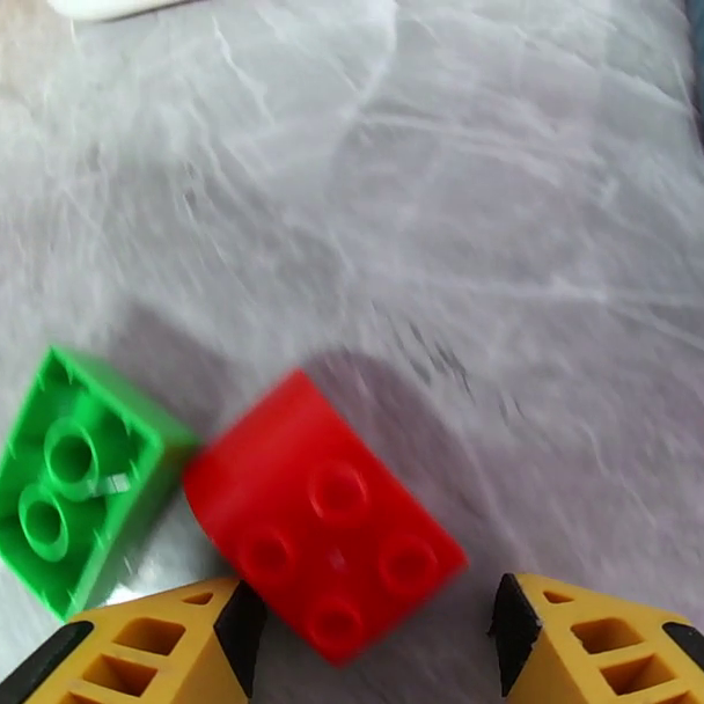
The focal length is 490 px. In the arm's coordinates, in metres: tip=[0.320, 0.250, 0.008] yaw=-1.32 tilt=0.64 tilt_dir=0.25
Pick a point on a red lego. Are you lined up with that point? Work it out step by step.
Red lego: pixel (309, 517)
Going straight down, the gripper lands at: (383, 597)
Offset right in the picture: about -0.012 m
Offset up in the picture: about 0.022 m
Picture right, in the arm's axes = (cos(yaw), sin(yaw)) = (cos(-1.32), sin(-1.32)) = (0.248, -0.969)
Picture up, in the arm's axes = (-sin(yaw), cos(yaw)) = (0.969, 0.248)
Move = offset right * picture right + offset up * picture up = -0.012 * (0.248, -0.969) + 0.022 * (0.969, 0.248) = (0.018, 0.017) m
Target = tip + move = (0.320, 0.250) + (0.018, 0.017) = (0.338, 0.267) m
Length of the move = sqrt(0.018^2 + 0.017^2) = 0.025 m
Lined up (within 0.02 m)? 0.025 >= 0.02, so no
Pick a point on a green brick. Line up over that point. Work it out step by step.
Green brick: pixel (94, 457)
Going straight down, the gripper lands at: (383, 597)
Offset right in the picture: about -0.051 m
Offset up in the picture: about 0.029 m
Picture right, in the arm's axes = (cos(yaw), sin(yaw)) = (cos(-1.32), sin(-1.32)) = (0.248, -0.969)
Picture up, in the arm's axes = (-sin(yaw), cos(yaw)) = (0.969, 0.248)
Move = offset right * picture right + offset up * picture up = -0.051 * (0.248, -0.969) + 0.029 * (0.969, 0.248) = (0.015, 0.057) m
Target = tip + move = (0.320, 0.250) + (0.015, 0.057) = (0.335, 0.307) m
Length of the move = sqrt(0.015^2 + 0.057^2) = 0.059 m
Lined up before the move (within 0.02 m)? 0.059 >= 0.02, so no
